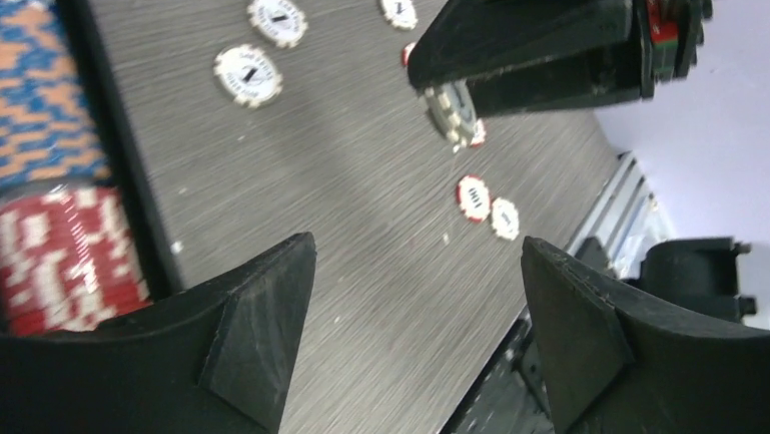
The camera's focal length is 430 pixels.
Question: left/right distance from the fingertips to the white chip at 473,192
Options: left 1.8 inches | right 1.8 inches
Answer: right 1.8 inches

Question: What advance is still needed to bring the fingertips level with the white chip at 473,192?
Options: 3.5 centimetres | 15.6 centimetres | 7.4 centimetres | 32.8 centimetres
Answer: 15.6 centimetres

